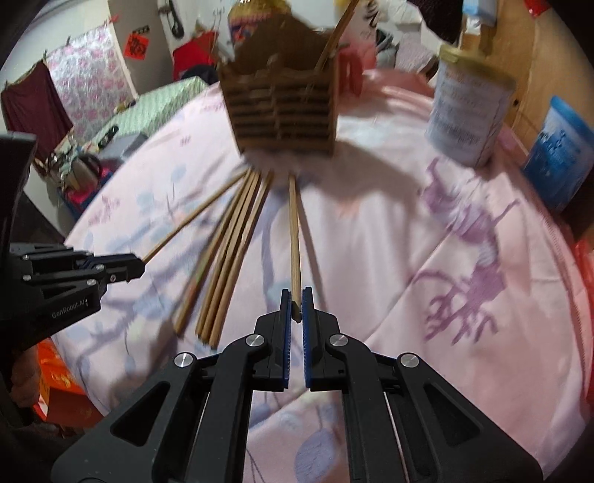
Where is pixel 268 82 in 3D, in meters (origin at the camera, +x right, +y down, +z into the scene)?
(-0.034, -0.180, 0.220)

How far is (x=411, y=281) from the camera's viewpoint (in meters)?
0.183

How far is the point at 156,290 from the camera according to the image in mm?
200

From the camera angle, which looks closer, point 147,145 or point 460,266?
point 460,266

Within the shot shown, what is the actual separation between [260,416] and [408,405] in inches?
5.42

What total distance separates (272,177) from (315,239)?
0.108m

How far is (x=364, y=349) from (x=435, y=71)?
41.83 inches

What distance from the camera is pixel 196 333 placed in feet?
0.564

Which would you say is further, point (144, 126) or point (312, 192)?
point (144, 126)

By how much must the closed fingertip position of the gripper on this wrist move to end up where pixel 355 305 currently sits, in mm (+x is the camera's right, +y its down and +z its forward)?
(46, 19, 49)

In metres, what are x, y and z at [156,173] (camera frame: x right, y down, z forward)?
(-0.238, -0.109, 0.322)

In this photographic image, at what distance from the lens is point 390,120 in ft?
1.147

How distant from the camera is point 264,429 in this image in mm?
124

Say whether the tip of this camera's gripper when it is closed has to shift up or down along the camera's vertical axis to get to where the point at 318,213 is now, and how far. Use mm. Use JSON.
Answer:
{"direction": "up", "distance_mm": 62}

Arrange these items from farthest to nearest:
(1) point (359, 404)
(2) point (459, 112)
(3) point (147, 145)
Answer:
(3) point (147, 145)
(2) point (459, 112)
(1) point (359, 404)

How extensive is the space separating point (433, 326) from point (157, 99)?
2.154m

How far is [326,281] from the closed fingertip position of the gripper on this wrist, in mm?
68

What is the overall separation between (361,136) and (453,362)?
320 millimetres

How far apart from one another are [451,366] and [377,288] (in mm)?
100

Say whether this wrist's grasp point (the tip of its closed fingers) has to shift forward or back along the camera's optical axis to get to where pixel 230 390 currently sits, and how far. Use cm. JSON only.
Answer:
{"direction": "back", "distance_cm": 7.9}

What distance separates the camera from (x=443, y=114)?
0.252 m

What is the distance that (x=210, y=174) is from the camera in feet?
0.971

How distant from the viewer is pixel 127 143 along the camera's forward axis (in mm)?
1121

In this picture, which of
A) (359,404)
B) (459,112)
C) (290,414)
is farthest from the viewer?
(459,112)

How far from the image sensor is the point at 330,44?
0.198 m

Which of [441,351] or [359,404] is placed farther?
[441,351]

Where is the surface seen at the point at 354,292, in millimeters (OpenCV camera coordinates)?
(48, 46, 185)
